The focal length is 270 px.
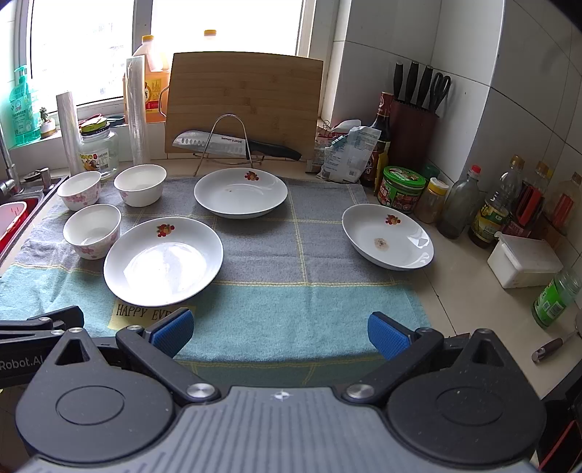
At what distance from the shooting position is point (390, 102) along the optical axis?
1.724 feet

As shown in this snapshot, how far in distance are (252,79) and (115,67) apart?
51.2 cm

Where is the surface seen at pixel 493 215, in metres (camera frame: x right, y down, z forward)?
(0.478, -0.076, 0.472)

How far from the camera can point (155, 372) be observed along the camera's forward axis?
0.201ft

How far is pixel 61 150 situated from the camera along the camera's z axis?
58.2cm

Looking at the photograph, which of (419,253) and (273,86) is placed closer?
(419,253)

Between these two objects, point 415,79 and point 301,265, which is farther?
point 415,79

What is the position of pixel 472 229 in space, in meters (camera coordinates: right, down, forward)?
(0.460, -0.048, 0.534)

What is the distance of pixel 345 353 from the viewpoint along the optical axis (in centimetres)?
31.5

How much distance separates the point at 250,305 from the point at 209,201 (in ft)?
0.831

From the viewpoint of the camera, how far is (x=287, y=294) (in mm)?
377

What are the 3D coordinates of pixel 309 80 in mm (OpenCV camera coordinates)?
(63, -391, 541)

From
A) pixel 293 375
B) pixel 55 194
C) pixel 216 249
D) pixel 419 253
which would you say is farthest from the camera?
pixel 55 194

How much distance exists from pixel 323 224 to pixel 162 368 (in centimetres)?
46.7

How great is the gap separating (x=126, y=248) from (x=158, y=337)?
0.343m

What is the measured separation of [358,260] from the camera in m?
0.443

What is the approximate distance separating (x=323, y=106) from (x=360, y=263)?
518 mm

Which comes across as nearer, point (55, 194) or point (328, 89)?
point (55, 194)

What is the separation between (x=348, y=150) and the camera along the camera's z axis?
1.967 feet

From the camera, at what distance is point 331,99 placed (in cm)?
64.1

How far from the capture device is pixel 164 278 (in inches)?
14.30

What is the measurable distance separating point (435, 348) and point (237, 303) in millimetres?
305

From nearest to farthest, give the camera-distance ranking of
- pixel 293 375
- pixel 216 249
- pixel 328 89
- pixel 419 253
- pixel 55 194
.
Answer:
pixel 293 375 < pixel 216 249 < pixel 419 253 < pixel 55 194 < pixel 328 89
